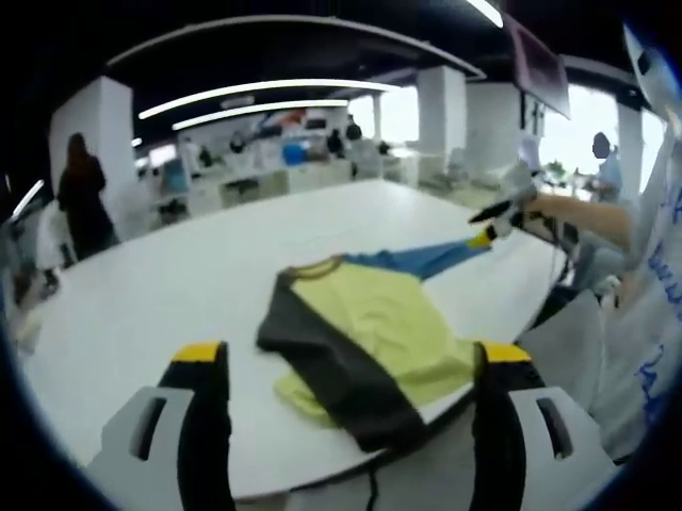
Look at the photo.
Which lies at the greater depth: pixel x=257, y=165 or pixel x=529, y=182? Pixel x=257, y=165.
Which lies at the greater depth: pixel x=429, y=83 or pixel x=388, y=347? Pixel x=429, y=83.
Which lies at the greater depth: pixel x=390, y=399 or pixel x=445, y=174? Pixel x=445, y=174.
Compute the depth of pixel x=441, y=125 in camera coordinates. 3.66 metres.
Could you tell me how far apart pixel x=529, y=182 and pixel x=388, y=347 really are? 0.38 metres.
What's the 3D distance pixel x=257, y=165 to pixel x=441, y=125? 3.45 metres.
